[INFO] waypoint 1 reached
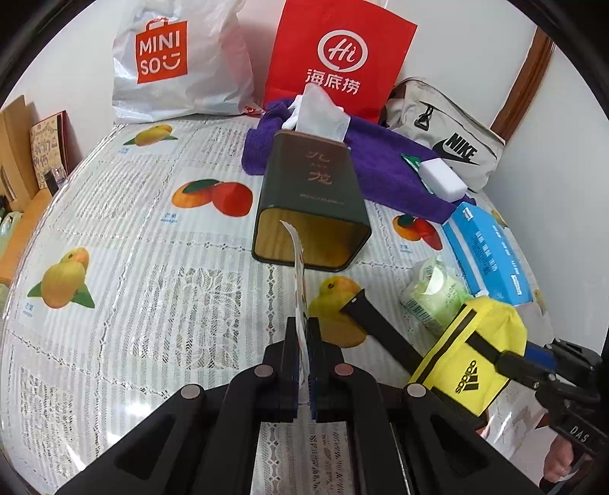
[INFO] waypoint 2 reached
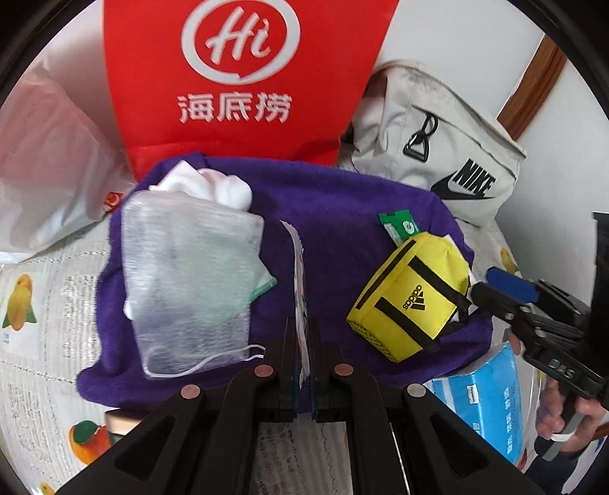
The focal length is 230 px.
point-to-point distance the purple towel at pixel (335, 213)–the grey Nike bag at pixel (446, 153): 166 mm.
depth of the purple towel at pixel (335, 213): 241 mm.
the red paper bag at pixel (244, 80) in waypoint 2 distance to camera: 136 mm.
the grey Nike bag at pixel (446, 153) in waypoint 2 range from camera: 224 mm.
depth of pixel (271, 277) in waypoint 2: 180 mm.
